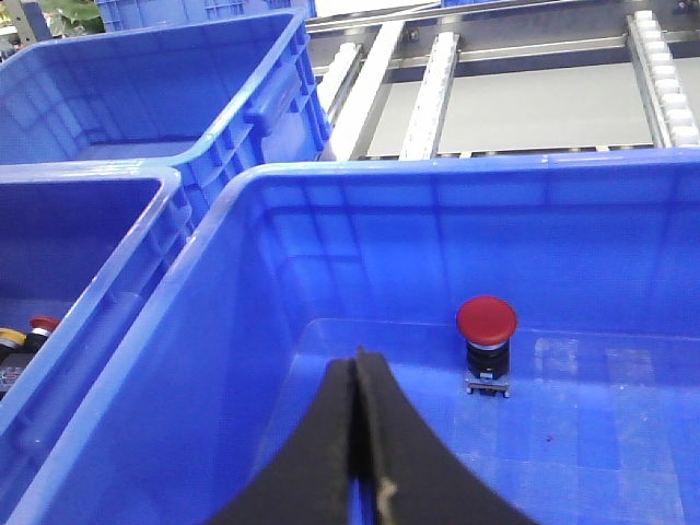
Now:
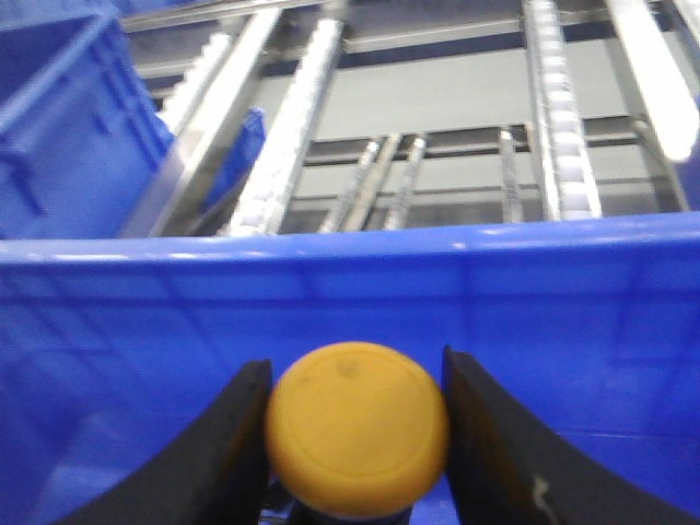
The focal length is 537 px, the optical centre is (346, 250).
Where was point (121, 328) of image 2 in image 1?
[376, 235]
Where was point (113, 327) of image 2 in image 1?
[369, 234]
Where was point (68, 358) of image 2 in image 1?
[316, 264]
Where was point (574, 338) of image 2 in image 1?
out of view
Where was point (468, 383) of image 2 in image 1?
on the gripper
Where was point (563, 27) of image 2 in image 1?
[668, 44]
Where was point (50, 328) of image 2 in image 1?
[317, 235]
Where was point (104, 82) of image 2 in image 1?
[297, 70]
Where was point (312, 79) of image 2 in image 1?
[439, 81]
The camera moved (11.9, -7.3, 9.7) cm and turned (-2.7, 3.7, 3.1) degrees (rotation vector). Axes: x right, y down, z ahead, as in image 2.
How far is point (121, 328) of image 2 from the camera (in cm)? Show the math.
Match in image 1: (376, 235)
Lens distortion: small
With the camera's turn undone = (376, 235) rotated by (2.7, -3.7, -3.1) degrees = (340, 209)
Shift in x = 340 - 121 = 219 px
Pixels from centre = 340 - 346 = -6 px
Depth = (focal length * move right - pixels from centre * move ahead) / shift = (537 * 11.9 - (-6) * 9.7) / 219 = (6390.3 - (-58.2)) / 219 = 6448.5 / 219 = 29.4 cm
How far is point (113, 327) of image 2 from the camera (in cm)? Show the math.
Match in image 1: (369, 234)
Lens distortion: small
With the camera's turn undone = (369, 234) rotated by (2.7, -3.7, -3.1) degrees = (333, 208)
Shift in x = 333 - 113 = 220 px
Pixels from centre = 333 - 346 = -13 px
Depth = (focal length * move right - pixels from centre * move ahead) / shift = (537 * 11.9 - (-13) * 9.7) / 220 = (6390.3 - (-126.1)) / 220 = 6516.4 / 220 = 29.6 cm
